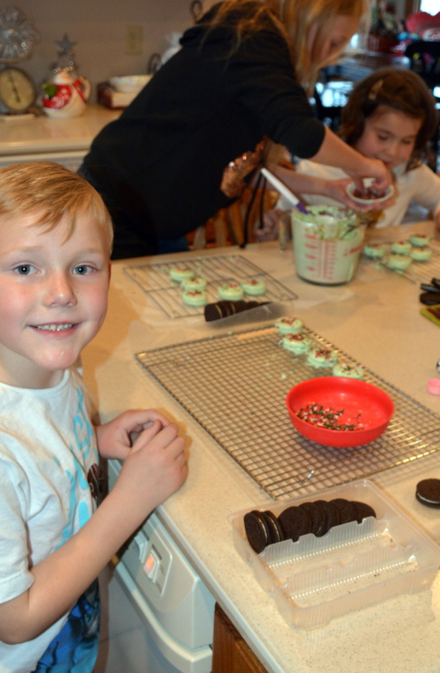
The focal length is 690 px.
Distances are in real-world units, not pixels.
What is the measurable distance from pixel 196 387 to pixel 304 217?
0.59m

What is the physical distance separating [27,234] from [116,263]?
32.9 inches

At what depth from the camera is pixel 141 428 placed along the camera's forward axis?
0.98 metres

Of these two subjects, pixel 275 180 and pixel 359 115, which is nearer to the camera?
pixel 275 180

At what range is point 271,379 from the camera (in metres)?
1.10

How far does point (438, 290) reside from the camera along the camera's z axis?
4.76ft

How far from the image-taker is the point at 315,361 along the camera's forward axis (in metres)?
1.14

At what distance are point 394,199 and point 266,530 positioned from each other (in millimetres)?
1563

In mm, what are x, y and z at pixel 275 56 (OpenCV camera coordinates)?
(122, -611, 1503)

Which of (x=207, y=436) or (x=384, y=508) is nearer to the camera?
(x=384, y=508)

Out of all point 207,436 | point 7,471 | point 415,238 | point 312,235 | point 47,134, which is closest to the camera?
point 7,471

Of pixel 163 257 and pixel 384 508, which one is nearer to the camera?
pixel 384 508

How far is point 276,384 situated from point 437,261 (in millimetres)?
761

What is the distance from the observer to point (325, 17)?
1.55 metres

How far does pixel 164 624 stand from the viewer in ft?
2.85

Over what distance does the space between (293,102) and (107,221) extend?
2.57 ft

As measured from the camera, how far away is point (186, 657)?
2.72 ft

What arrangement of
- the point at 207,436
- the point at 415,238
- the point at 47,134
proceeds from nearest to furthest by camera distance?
the point at 207,436 → the point at 415,238 → the point at 47,134

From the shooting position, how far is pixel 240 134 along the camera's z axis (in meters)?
1.67

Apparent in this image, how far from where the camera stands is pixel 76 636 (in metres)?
0.92

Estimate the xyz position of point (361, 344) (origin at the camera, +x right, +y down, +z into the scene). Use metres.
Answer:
(0.25, 0.01, 1.24)

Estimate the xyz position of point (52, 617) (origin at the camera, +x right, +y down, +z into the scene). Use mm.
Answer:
(-183, 307, 753)

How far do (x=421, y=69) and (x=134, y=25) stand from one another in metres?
2.76
